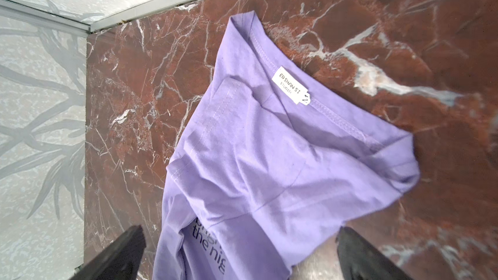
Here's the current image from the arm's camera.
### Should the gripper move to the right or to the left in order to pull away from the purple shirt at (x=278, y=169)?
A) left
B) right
A) left

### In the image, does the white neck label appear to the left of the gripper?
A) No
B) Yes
A) No

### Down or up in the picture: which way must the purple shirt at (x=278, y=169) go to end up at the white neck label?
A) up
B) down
A) up

